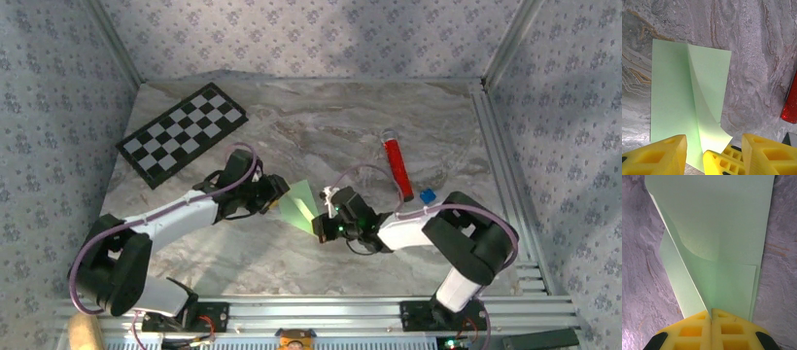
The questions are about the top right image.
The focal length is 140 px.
Is it the paper at pixel 680,94 or the spot at pixel 637,132 that's farther from the camera? Use a full sentence.
Comparing the paper at pixel 680,94 with the spot at pixel 637,132, the object at greater depth is the paper at pixel 680,94.
I'd like the distance from the camera to the spot at pixel 783,70. Use a full sentence.
The range from the camera to the spot at pixel 783,70 is 31.3 cm.
The spot at pixel 762,58 and the spot at pixel 649,77: which is further from the camera? Use a full sentence.
Measured from the camera, the farther of the spot at pixel 762,58 and the spot at pixel 649,77 is the spot at pixel 762,58.
Where along the depth axis is the spot at pixel 733,90, counting from the camera? Use a full sentence.
Seen from the camera, the spot at pixel 733,90 lies at a depth of 21.2 cm.
Which one is closer up, the spot at pixel 753,29 or the spot at pixel 790,43? Use a full sentence.
Looking at the spot at pixel 753,29 and the spot at pixel 790,43, what sits nearer the lens is the spot at pixel 753,29.
